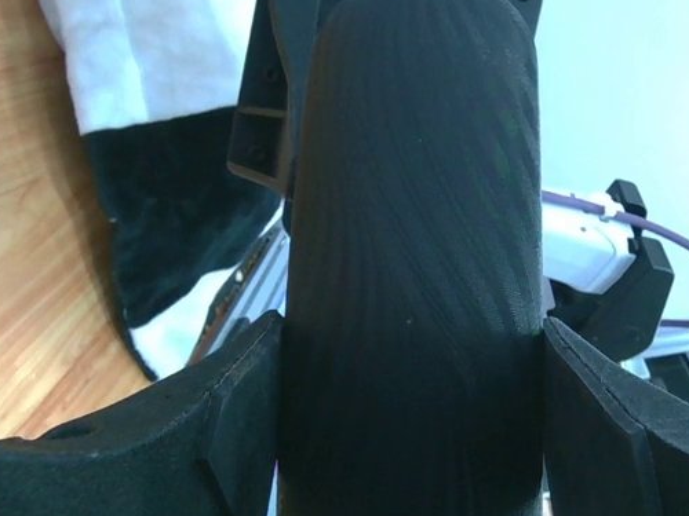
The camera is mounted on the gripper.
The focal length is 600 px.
**Checking: how far is the spot at (161, 240) from my camera right now?
[A] 793 millimeters [B] 2374 millimeters [C] 459 millimeters [D] 1372 millimeters**
C

**Tell me the distance from the camera to the spot at (7, 282).
[A] 396 millimeters [B] 855 millimeters**
A

**I want to know how far the spot at (635, 196) is from the camera.
[A] 425 millimeters [B] 288 millimeters**
A

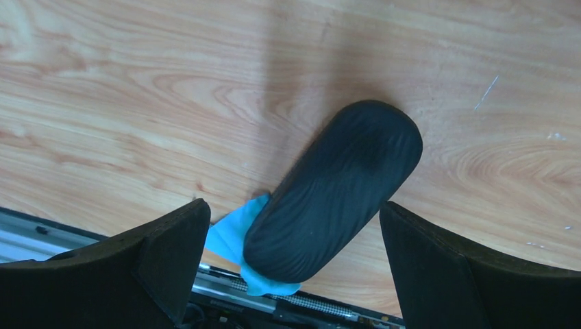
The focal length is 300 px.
**Checking: how far is the spot at (190, 314) from my camera right now?
[A] 305 millimeters [B] 163 millimeters [C] 87 millimeters**
A

**Tell me the distance from the camera to the spot at (182, 18).
[A] 258 millimeters [B] 87 millimeters [C] 180 millimeters [D] 125 millimeters**
C

**I want to know how far the spot at (232, 51) is from the camera.
[A] 124 millimeters [B] 185 millimeters [C] 274 millimeters**
B

